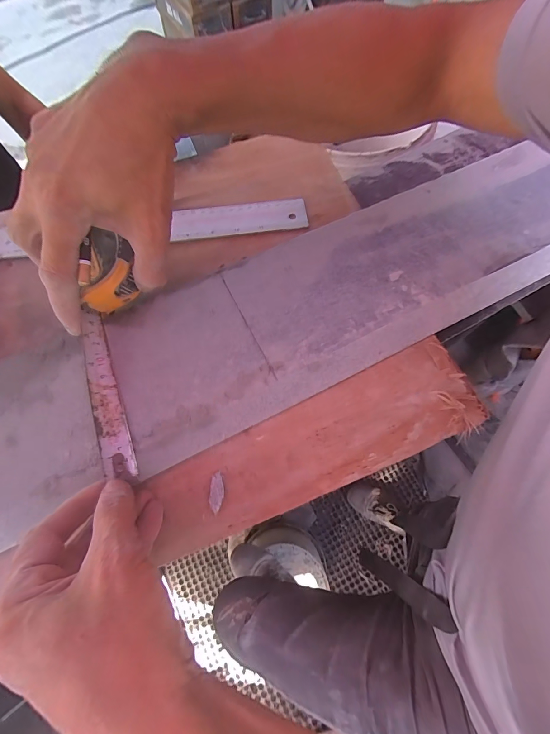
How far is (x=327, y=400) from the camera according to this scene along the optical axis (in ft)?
0.909

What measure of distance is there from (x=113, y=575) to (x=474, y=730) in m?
0.422

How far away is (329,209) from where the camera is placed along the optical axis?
35.1cm

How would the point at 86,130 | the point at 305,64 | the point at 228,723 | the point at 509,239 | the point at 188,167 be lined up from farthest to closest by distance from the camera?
the point at 188,167 → the point at 509,239 → the point at 305,64 → the point at 86,130 → the point at 228,723

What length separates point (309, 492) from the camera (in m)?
0.253

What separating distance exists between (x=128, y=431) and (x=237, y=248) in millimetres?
201

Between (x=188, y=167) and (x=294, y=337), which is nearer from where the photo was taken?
(x=294, y=337)

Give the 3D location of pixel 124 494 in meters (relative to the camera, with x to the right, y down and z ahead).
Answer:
(-0.095, 0.081, 0.207)

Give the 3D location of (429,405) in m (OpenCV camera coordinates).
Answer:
(0.130, 0.032, 0.276)

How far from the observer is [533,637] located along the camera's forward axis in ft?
0.677

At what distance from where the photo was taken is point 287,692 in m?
0.405

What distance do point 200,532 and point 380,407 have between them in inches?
6.81

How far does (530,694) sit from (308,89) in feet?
1.384

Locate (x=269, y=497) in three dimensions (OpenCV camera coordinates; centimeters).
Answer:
(-0.4, 9.9, 25.0)

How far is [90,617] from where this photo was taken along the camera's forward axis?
5.85 inches

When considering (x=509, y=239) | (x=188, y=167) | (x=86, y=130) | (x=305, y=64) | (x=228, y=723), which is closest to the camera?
(x=228, y=723)

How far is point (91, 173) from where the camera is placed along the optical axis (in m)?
0.197

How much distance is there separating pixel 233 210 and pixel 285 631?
528 millimetres

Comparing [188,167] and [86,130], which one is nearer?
[86,130]

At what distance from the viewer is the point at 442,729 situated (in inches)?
13.32

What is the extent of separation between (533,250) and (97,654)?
0.425 m

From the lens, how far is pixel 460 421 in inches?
10.00

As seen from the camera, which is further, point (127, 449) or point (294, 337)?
point (294, 337)
